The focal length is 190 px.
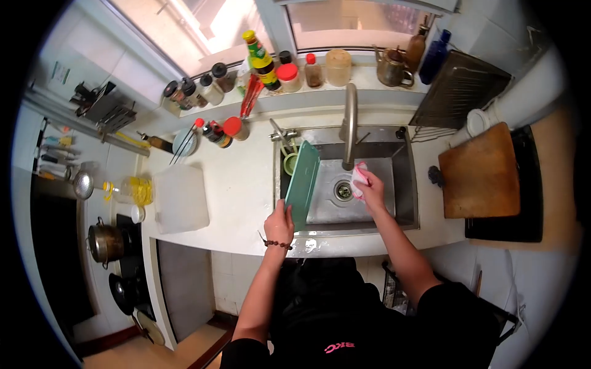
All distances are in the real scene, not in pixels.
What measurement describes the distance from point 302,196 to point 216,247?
0.458 m

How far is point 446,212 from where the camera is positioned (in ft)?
1.990

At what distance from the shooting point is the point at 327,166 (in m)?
0.932

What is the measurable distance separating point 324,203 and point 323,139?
0.346 m

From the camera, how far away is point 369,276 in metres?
1.292

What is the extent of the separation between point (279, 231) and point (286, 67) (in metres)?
0.515

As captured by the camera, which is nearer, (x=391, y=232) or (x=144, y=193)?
(x=391, y=232)

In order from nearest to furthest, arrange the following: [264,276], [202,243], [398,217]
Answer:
1. [264,276]
2. [202,243]
3. [398,217]

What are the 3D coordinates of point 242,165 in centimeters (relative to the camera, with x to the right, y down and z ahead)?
(-24.8, -6.2, 79.3)

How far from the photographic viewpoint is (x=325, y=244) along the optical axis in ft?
2.281

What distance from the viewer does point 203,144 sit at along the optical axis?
2.828 ft

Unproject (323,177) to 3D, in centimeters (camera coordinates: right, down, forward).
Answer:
(11.6, -1.4, 96.1)

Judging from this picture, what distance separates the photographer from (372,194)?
1.663 feet

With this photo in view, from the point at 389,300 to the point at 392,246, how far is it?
3.840 feet

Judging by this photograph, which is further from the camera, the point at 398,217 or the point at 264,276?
the point at 398,217

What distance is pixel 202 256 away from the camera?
1464 millimetres

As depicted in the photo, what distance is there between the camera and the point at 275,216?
488 millimetres

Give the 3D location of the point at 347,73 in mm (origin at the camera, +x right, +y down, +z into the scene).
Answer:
(165, -374, 570)

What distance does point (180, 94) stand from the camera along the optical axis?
24.16 inches

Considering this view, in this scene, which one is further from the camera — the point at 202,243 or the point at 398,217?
the point at 398,217

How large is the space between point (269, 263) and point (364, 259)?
3.853 ft

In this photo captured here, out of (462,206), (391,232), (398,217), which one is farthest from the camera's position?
(398,217)

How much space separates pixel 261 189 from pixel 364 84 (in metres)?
0.581
